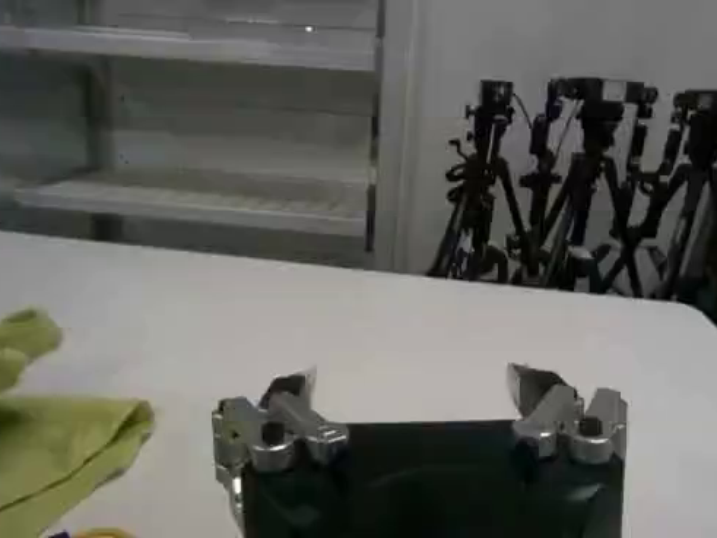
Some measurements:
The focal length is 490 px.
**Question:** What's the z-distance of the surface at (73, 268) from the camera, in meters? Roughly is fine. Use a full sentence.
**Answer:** The scene depth at the surface at (73, 268) is 0.6 m.

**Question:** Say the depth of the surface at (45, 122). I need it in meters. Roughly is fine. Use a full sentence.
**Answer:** The distance between the camera and the surface at (45, 122) comes out to 1.4 m.

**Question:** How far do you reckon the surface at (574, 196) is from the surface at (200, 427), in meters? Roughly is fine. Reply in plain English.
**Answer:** Straight-line distance, the surface at (574, 196) to the surface at (200, 427): 1.1 m.

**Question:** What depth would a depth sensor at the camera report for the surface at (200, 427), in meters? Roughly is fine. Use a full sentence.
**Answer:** From the lens, the surface at (200, 427) is about 0.4 m away.

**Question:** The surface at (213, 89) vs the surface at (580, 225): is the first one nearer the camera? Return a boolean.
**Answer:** false

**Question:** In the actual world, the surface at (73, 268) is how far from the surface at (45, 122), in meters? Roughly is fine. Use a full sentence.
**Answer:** Going straight from the surface at (73, 268) to the surface at (45, 122) covers 1.0 m.

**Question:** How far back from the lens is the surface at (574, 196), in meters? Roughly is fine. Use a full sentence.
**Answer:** The surface at (574, 196) is at a depth of 1.2 m.

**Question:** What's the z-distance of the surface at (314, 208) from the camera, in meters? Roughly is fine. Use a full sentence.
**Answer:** The distance from the camera to the surface at (314, 208) is 1.2 m.

